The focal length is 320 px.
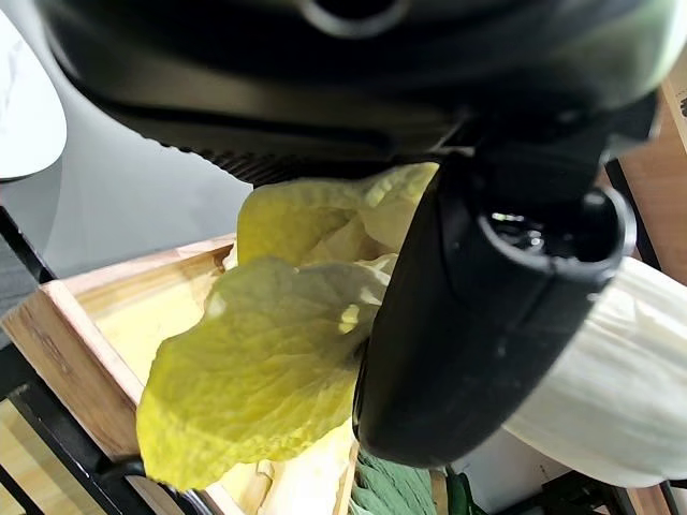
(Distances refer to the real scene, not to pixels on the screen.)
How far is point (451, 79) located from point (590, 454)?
0.106m

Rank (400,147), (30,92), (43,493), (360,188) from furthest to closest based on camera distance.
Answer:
(30,92)
(43,493)
(360,188)
(400,147)

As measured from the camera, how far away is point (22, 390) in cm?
26.4

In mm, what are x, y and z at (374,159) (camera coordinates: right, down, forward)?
(3, -22, 65)

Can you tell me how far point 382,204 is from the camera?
0.083 m

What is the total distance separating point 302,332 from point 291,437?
33 millimetres

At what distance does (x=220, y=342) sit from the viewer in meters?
0.088

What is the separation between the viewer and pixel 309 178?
8.4 centimetres

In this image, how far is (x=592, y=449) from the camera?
0.092 metres

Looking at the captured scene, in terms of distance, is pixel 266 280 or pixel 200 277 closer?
pixel 266 280

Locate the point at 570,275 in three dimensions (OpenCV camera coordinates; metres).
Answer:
(0.033, 0.001, 0.052)

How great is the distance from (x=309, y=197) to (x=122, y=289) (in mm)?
319

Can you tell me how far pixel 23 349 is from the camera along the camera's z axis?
9.84 inches

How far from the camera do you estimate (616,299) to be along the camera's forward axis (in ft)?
0.289

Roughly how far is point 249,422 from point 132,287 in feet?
1.030

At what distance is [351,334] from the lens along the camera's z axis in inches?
3.59

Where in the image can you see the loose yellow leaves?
(258, 365)

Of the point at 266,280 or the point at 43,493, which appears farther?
the point at 43,493
